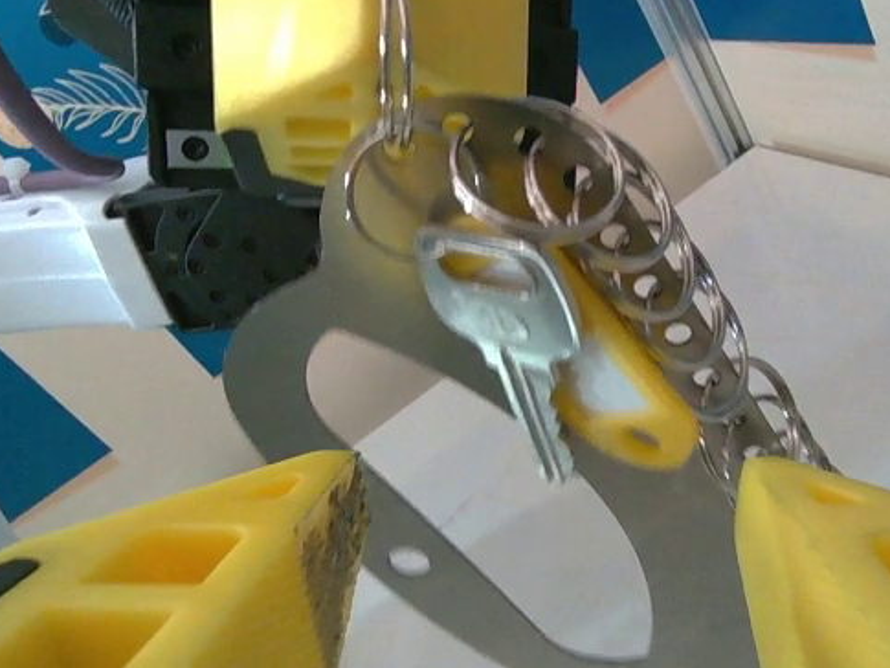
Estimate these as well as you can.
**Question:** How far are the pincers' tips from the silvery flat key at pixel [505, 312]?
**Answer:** 0.9 inches.

